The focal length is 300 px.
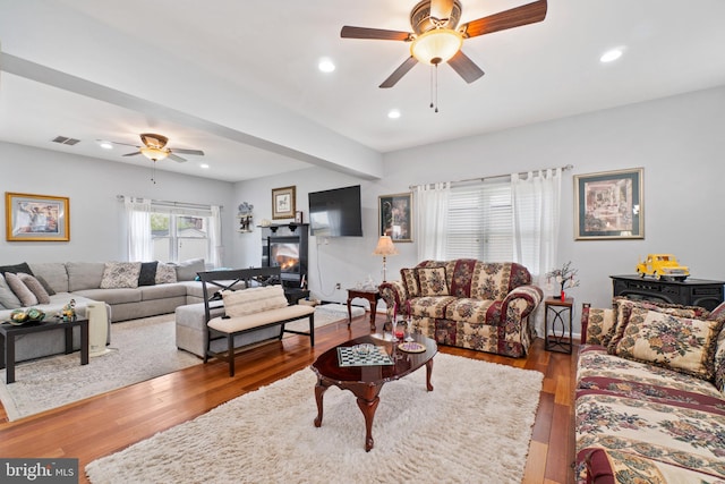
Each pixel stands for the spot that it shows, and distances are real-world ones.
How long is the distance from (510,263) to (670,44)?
249 cm

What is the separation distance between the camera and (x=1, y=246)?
4.68m

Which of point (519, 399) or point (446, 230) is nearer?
point (519, 399)

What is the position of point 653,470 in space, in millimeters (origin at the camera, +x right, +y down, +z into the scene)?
(967, 761, 1014)

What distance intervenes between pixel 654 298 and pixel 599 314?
1.22m

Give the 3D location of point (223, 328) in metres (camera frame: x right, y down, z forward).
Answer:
(-1.31, 0.81, 2.87)

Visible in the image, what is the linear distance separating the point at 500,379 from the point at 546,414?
522 mm

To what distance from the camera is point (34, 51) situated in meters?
1.93

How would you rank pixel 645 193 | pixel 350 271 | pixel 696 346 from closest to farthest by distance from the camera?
pixel 696 346 → pixel 645 193 → pixel 350 271

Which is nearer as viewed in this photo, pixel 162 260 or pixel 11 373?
pixel 11 373

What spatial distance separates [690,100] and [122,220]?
28.3ft

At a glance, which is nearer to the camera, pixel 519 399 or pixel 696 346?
pixel 696 346

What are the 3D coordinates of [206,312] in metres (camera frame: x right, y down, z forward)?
(-1.60, 0.72, 3.14)

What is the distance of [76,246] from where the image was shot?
5.36 metres

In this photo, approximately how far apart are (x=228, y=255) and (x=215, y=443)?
6.58 meters

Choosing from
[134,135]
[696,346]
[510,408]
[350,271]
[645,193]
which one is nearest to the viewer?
[696,346]

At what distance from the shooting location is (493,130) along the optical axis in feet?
14.2

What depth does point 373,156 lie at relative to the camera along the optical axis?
5.21m

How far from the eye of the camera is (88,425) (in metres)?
2.06

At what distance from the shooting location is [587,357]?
6.86ft

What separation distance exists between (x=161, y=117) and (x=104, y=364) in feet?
8.18

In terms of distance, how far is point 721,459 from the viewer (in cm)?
109

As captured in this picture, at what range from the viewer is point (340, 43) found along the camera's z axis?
242 cm
